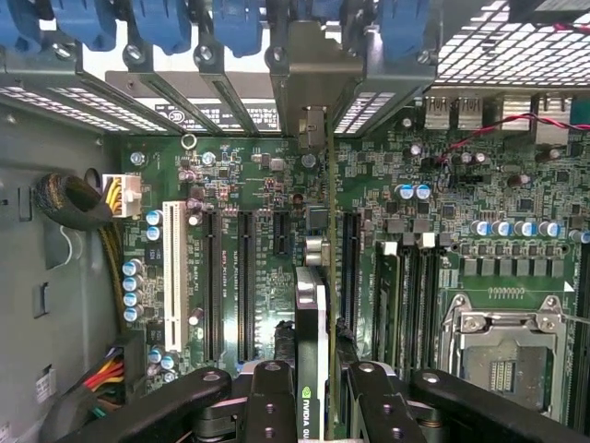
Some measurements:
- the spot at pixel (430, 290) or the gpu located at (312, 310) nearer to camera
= gpu located at (312, 310)
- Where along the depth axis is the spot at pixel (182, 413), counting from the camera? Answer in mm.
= 87
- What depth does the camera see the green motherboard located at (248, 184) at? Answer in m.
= 0.213
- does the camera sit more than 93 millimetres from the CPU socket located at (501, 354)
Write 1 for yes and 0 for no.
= 1
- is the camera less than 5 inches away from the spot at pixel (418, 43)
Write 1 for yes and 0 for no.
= 1
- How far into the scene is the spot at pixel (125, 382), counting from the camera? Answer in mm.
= 198
